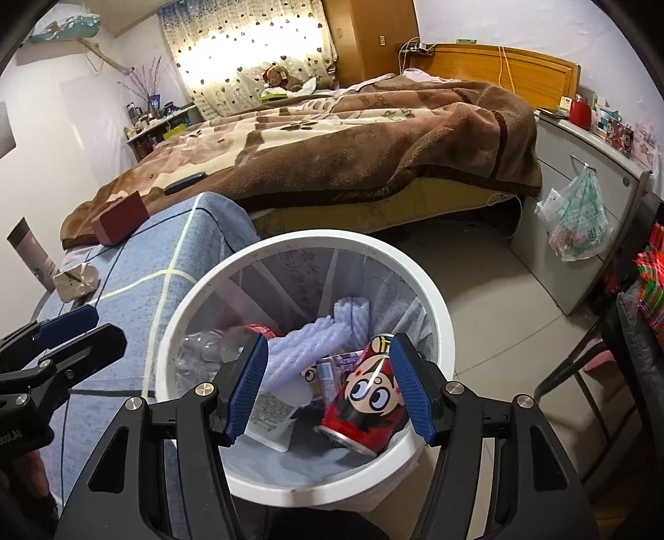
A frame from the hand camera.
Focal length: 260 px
please estimate depth for the labelled cup at (270,420)
8 inches

Straight-line distance, the white foam sleeve at (307,344) to the red can at (365,407)?
3 inches

Depth-wise, which is further back, the red can at (365,407) or the bin at (290,494)?
The red can

For this image, is the camera closer to the surface at (222,256) or not, when compared with the white foam sleeve at (307,344)?
Nope

